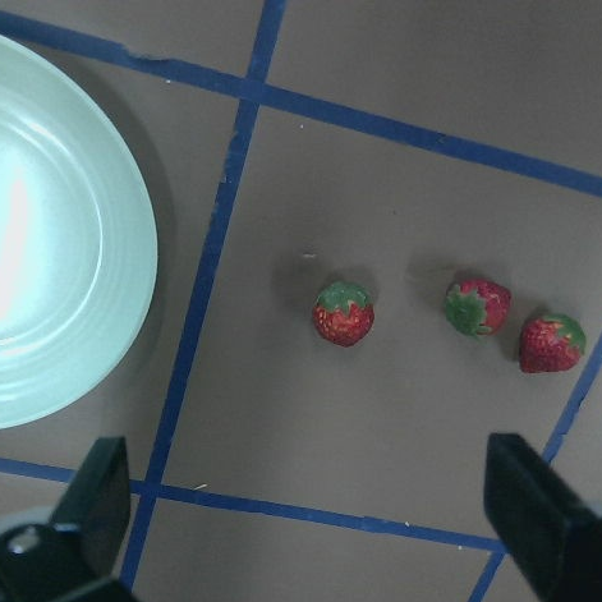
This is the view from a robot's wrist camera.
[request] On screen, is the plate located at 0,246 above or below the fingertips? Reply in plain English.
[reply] The plate located at 0,246 appears above the fingertips in the picture.
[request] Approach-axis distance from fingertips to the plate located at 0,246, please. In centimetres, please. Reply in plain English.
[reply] The plate located at 0,246 lies ahead of the gripper tips, along the gripper axis, by 14.6 cm.
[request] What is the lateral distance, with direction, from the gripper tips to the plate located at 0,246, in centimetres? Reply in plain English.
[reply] The horizontal offset in the image from the tool tip to the plate located at 0,246 is 14.5 cm left.
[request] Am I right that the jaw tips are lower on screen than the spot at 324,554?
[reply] No.
